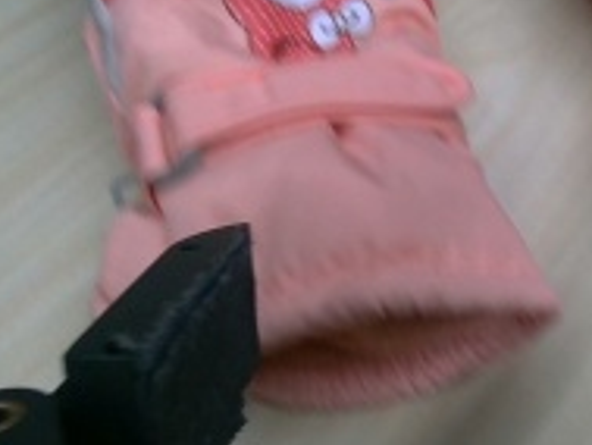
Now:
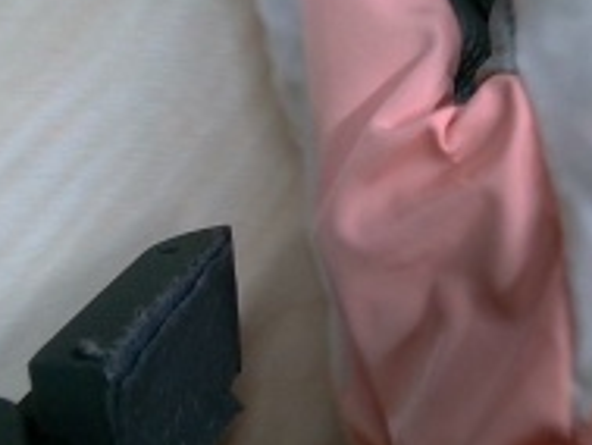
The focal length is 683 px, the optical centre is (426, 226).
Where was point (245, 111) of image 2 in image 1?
out of view
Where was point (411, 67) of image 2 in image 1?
out of view
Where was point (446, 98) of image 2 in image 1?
out of view
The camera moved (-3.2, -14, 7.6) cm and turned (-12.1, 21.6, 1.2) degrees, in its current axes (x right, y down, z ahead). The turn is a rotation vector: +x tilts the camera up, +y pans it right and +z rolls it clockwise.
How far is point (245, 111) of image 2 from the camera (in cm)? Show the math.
In image 1: out of view, so can't triangulate
Estimated depth ≈ 13.6 cm
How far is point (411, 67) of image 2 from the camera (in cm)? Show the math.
In image 1: out of view, so can't triangulate
Estimated depth ≈ 8.1 cm
